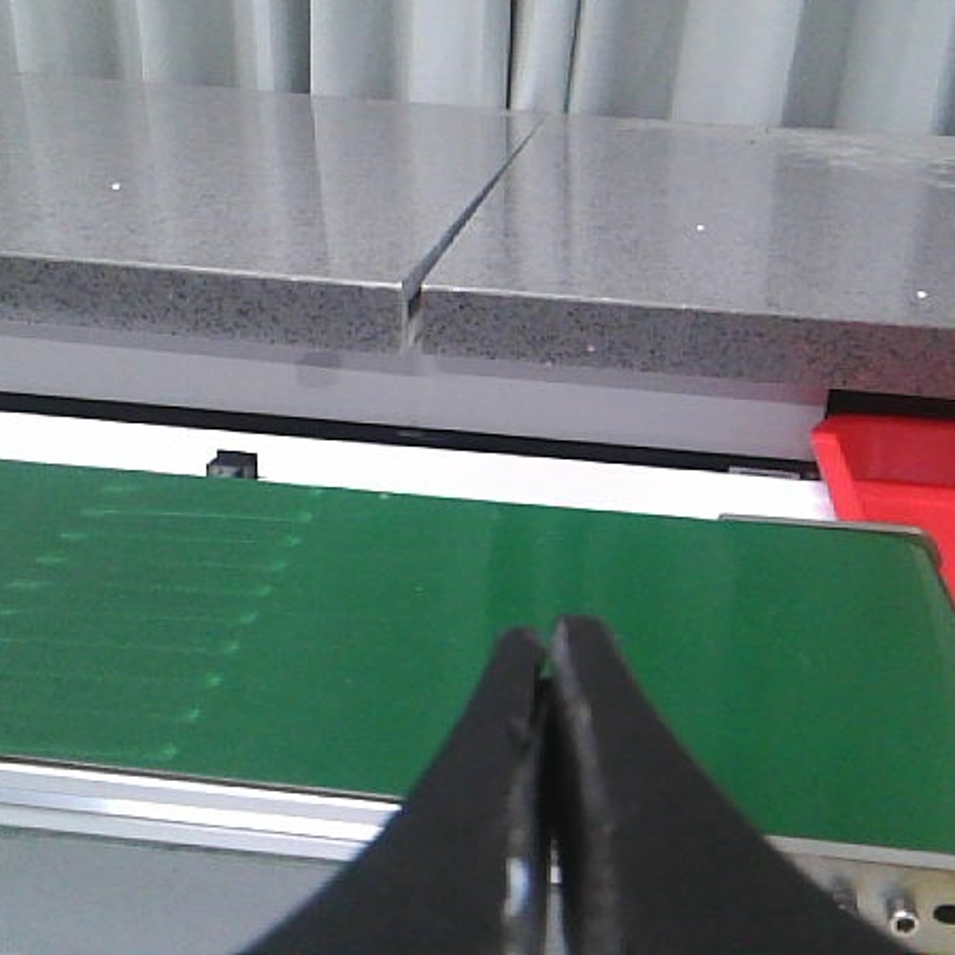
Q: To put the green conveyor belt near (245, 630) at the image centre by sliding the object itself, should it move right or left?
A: right
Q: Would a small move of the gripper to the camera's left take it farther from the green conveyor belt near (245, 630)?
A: no
